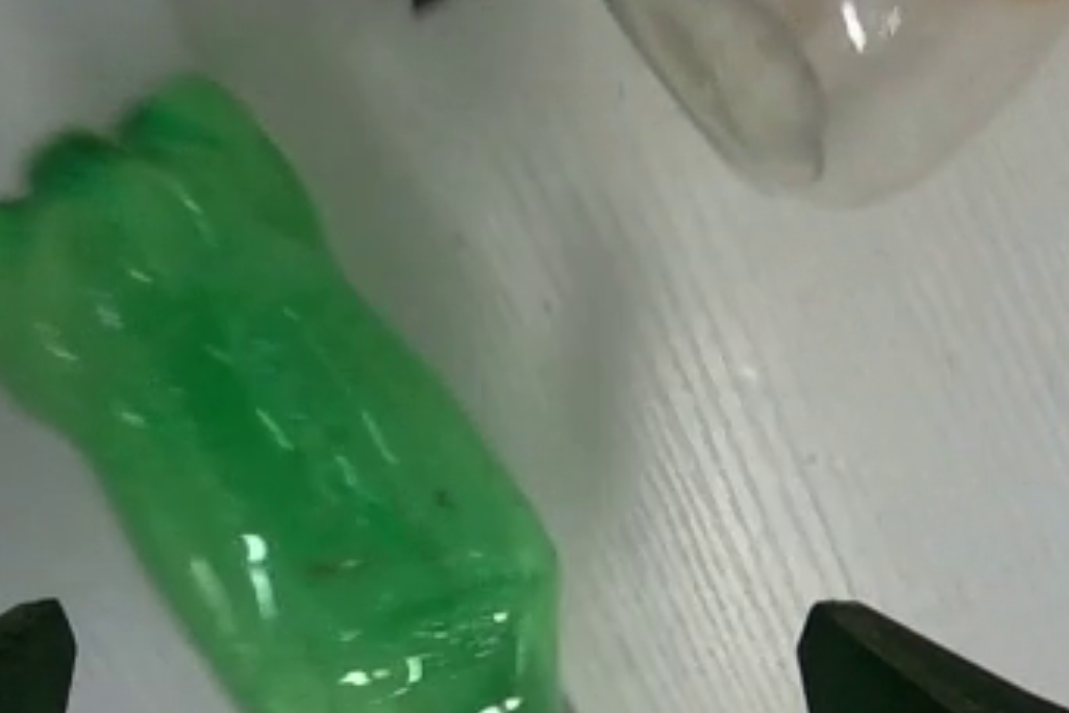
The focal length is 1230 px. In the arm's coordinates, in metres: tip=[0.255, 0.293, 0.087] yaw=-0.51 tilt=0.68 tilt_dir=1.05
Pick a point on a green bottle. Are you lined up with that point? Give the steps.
Green bottle: pixel (323, 517)
Where the gripper would land if lowered straight down: (432, 532)
Error right in the image ~ -0.018 m
Error up in the image ~ 0.003 m
Image right, in the arm's axes = (cos(yaw), sin(yaw)) = (cos(-0.51), sin(-0.51)) = (0.873, -0.488)
Image up, in the arm's axes = (-sin(yaw), cos(yaw)) = (0.488, 0.873)
Move = error right * image right + error up * image up = -0.018 * (0.873, -0.488) + 0.003 * (0.488, 0.873) = (-0.014, 0.011) m
Target = tip + move = (0.255, 0.293) + (-0.014, 0.011) = (0.241, 0.304) m
Distance to move = sqrt((-0.014)**2 + 0.011**2) = 0.018 m
Lined up (within 0.02 m)? 0.018 < 0.02, so yes
